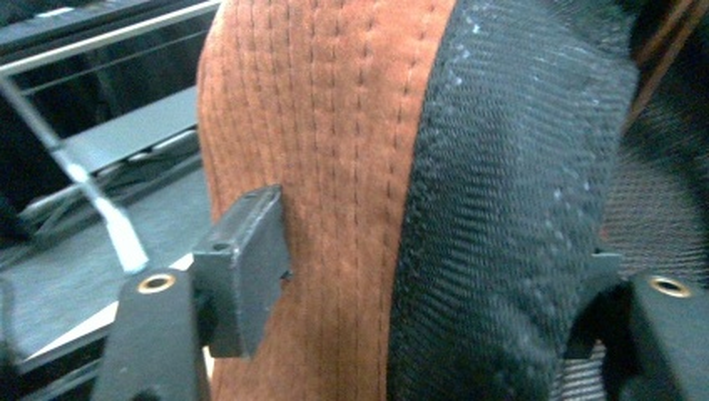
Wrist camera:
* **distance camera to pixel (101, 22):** 81 centimetres
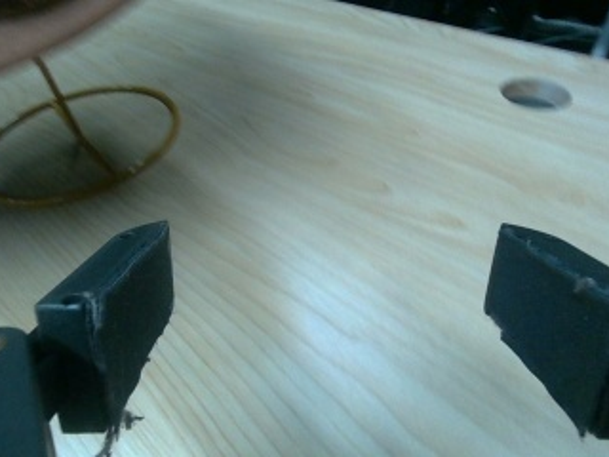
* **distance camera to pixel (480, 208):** 24 centimetres
